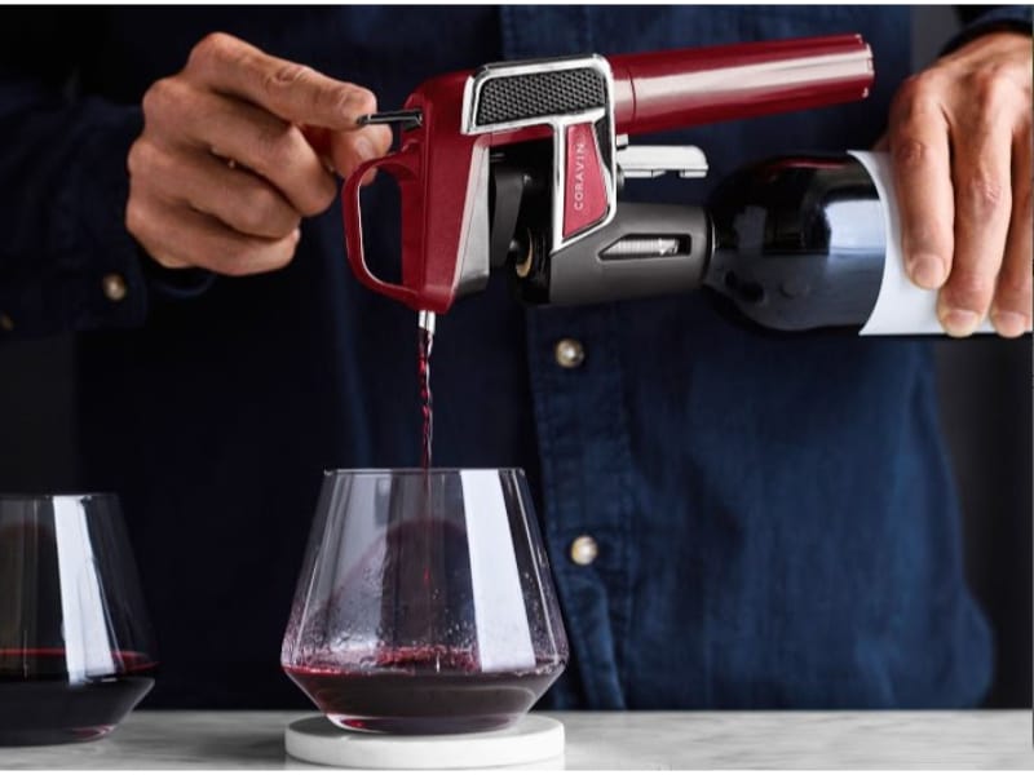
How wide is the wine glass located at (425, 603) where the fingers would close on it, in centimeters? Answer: About 10.3 cm
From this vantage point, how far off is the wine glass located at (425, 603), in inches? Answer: About 37.1 in
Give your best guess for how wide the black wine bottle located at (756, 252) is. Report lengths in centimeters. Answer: About 7.1 cm
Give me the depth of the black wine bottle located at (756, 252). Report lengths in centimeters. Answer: About 113.3 cm
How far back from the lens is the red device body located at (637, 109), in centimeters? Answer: About 102.6 cm
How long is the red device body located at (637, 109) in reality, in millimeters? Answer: About 216 mm
